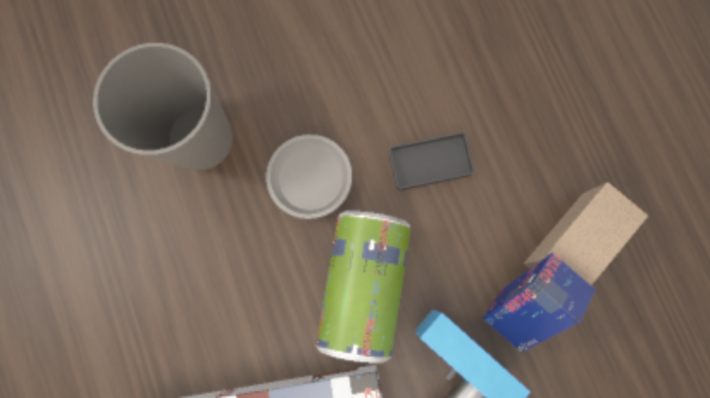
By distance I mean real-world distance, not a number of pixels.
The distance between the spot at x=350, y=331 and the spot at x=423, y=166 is 17.9 centimeters.
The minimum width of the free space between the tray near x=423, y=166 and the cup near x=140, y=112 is 15.2 centimeters.
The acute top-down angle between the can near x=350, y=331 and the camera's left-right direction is 80 deg.
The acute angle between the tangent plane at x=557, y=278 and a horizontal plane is 31 deg.
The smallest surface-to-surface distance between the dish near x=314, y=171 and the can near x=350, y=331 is 1.3 centimeters.
